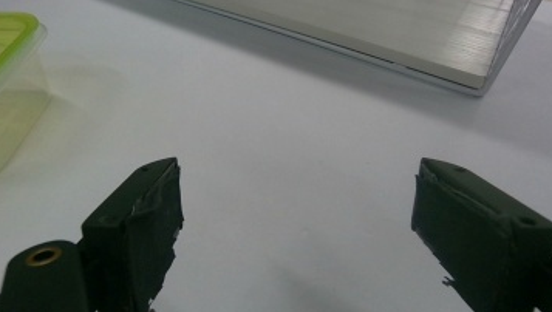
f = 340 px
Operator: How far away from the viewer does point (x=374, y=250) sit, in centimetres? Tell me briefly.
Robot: The camera is separated from point (x=374, y=250) by 15 cm.
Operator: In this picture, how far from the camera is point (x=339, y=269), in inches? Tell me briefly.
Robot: Looking through the camera, point (x=339, y=269) is about 6 in away.
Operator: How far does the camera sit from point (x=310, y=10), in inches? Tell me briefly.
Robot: Point (x=310, y=10) appears at a camera distance of 12 in.
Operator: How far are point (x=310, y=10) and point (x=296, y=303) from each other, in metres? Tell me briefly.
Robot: A straight line from point (x=310, y=10) to point (x=296, y=303) would be 0.24 m long.
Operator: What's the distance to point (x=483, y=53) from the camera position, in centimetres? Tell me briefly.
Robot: Looking through the camera, point (x=483, y=53) is about 25 cm away.
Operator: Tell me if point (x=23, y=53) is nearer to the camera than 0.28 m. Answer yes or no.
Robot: yes
